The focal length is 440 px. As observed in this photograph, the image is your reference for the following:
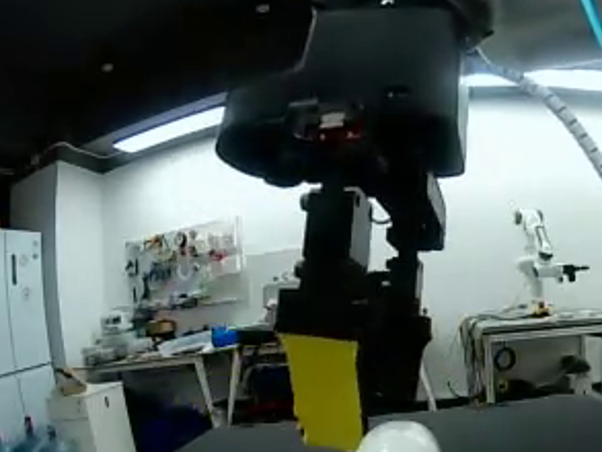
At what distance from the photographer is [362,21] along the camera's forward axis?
0.175 meters

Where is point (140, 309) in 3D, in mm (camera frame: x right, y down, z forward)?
(-1423, 631, 3596)

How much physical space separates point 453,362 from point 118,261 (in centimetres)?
302.1

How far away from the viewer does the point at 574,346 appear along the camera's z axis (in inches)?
99.61

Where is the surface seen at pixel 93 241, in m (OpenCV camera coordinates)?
(-1.957, 0.011, 3.779)

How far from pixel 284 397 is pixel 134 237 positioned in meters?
2.113

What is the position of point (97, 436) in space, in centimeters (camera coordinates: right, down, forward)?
(-135.7, 117.3, 229.6)

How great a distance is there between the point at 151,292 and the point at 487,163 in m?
2.904

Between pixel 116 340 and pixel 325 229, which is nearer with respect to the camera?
pixel 325 229

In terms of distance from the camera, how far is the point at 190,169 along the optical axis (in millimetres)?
3727

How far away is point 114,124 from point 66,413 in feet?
7.528

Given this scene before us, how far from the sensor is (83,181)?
12.352ft

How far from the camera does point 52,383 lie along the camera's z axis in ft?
9.799

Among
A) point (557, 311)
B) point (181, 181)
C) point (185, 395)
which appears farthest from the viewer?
point (181, 181)

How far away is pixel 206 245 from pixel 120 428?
155.3 cm

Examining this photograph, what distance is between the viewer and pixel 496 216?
2.912m

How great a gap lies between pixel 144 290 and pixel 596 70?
392.6 cm

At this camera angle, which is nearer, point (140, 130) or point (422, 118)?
point (422, 118)

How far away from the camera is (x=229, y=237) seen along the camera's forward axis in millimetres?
3443

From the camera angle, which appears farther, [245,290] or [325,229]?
[245,290]

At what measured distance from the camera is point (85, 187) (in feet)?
12.418

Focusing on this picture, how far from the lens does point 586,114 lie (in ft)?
9.488

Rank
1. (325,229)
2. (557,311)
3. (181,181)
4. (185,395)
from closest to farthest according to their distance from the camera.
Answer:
(325,229)
(557,311)
(185,395)
(181,181)
